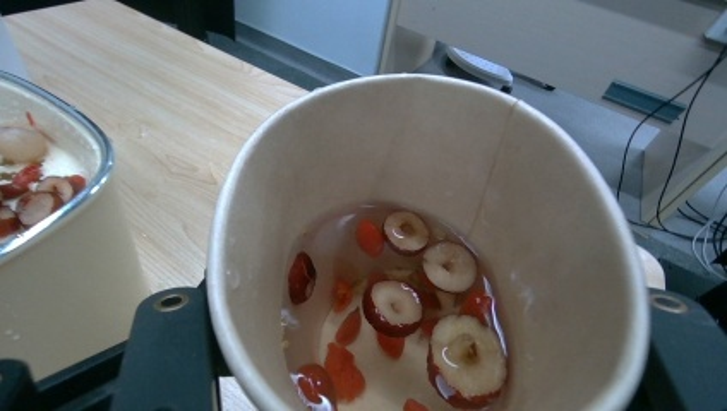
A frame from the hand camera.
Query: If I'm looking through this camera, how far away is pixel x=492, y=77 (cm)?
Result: 181.8 cm
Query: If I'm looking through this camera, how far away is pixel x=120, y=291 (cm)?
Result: 18.6 cm
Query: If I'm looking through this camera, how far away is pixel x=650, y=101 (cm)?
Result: 111.3 cm
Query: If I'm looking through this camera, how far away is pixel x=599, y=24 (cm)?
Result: 107.0 cm
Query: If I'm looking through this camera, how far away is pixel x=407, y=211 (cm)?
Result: 13.4 cm
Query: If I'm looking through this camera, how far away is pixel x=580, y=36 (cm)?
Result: 111.2 cm
